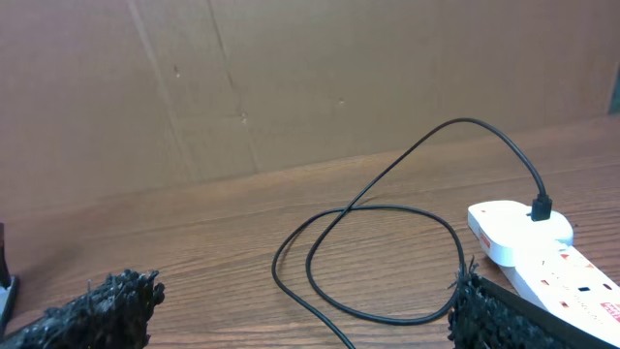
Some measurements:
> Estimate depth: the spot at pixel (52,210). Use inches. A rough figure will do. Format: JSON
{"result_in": 28}
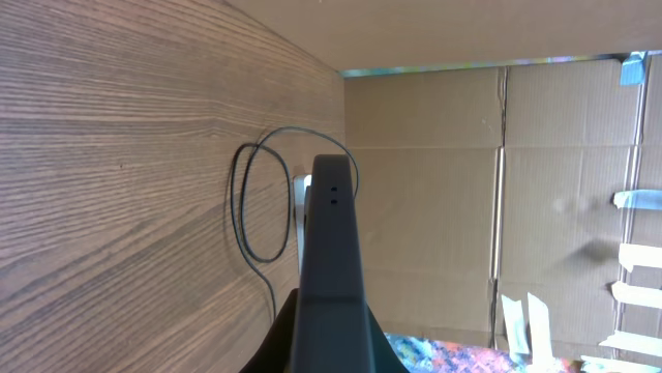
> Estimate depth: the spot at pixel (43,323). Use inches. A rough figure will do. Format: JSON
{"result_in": 9}
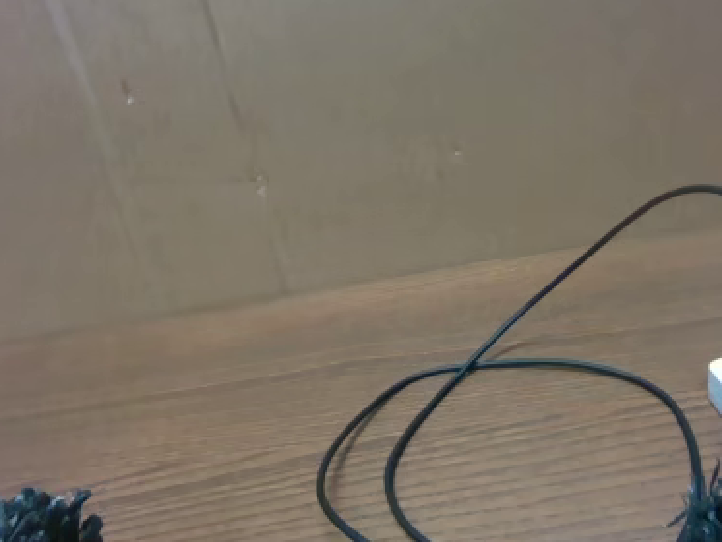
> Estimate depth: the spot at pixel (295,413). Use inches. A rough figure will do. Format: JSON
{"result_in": 18}
